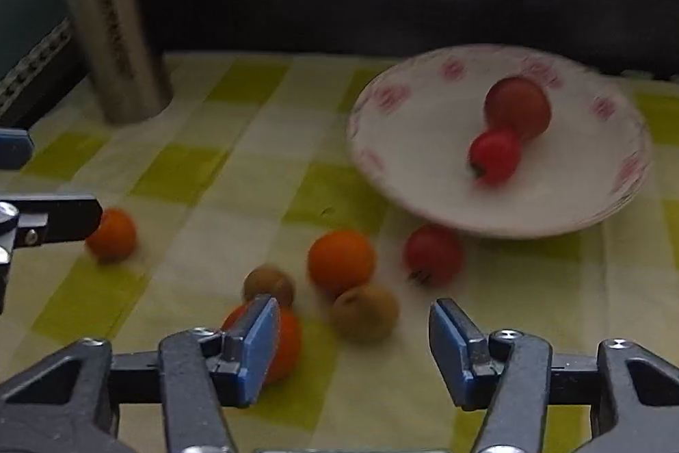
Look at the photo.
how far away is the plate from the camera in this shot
About 0.324 meters from the camera.
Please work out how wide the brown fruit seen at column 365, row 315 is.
I'd estimate 0.030 meters.
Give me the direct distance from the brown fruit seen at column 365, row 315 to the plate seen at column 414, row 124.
It's about 0.149 meters.
